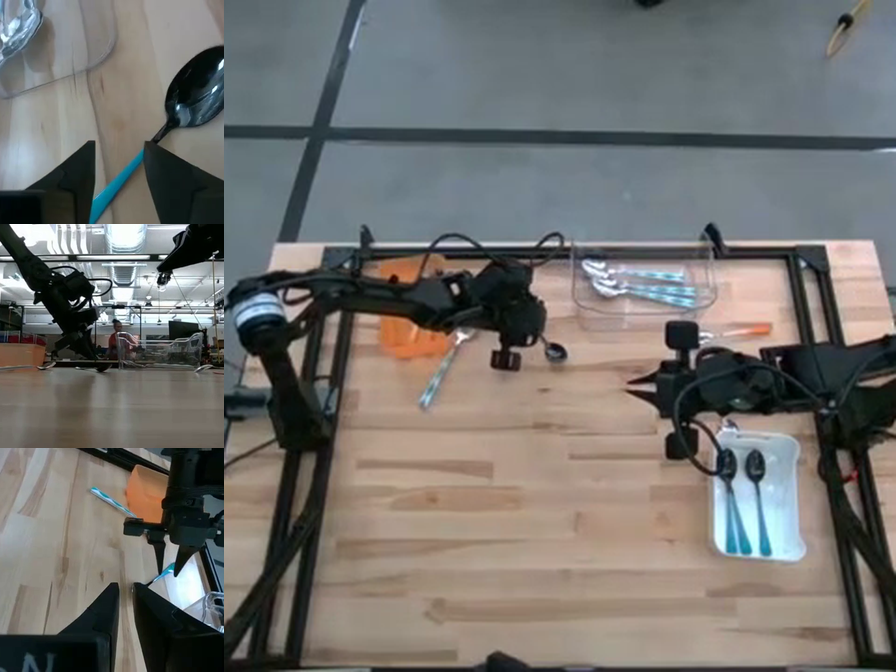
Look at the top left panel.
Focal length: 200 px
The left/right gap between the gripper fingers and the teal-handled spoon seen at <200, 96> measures 5 centimetres to the right.
